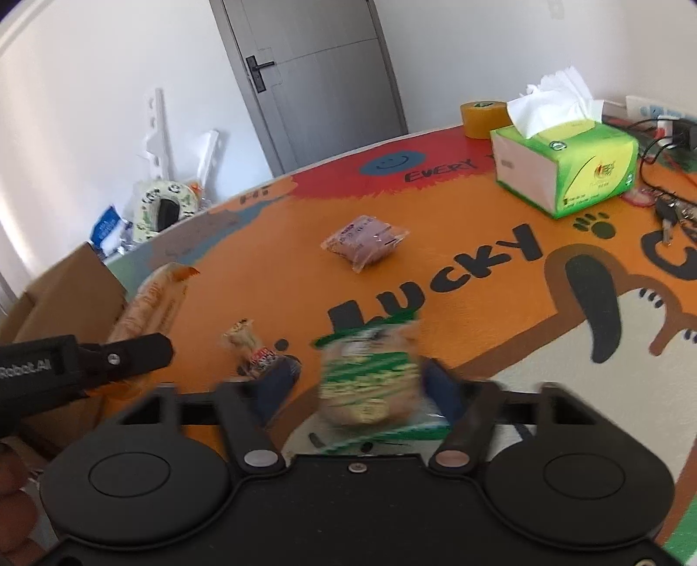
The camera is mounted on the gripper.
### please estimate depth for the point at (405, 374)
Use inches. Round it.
around 5 in

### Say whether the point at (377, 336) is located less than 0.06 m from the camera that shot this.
no

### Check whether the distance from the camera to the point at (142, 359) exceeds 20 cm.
no

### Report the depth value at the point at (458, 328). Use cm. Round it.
around 18 cm

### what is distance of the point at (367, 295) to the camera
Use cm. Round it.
around 23 cm

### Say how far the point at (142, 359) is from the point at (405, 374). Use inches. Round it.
around 4 in

